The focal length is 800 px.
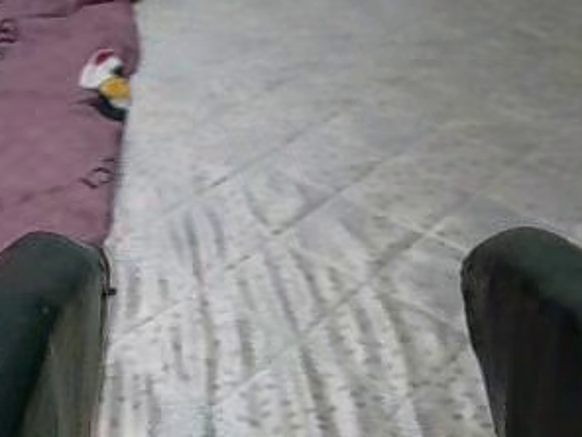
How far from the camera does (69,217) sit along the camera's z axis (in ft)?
2.189

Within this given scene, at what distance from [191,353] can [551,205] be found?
39.3 cm

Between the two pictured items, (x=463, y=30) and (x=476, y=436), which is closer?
(x=476, y=436)

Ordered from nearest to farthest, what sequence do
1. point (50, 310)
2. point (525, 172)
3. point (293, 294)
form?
1. point (50, 310)
2. point (293, 294)
3. point (525, 172)

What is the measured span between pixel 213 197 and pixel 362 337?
0.697ft

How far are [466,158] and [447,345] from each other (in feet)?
0.926

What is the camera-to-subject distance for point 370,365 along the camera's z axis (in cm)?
59.1

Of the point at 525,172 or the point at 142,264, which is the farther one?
the point at 525,172

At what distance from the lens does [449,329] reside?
0.631 metres

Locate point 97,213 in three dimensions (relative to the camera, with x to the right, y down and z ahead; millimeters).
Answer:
(-169, -4, 685)

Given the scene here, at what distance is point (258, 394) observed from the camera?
0.557 metres

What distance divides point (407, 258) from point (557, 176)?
226 millimetres

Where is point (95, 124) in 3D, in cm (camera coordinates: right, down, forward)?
(-19.9, -9.4, 79.6)

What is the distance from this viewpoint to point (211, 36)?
103.9 cm

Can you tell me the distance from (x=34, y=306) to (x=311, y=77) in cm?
91.1

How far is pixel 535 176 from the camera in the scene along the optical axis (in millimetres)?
825

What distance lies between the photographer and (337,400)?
1.837 feet

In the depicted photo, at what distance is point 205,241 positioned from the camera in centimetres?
69.1

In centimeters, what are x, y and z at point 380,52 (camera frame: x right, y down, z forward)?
(11.3, -21.4, 104.3)

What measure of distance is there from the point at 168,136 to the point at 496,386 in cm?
74.9

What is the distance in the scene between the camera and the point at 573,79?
1024 millimetres

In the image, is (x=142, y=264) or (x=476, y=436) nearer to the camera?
(x=476, y=436)

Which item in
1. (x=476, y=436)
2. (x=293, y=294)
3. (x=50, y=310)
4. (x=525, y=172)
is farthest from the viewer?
(x=525, y=172)
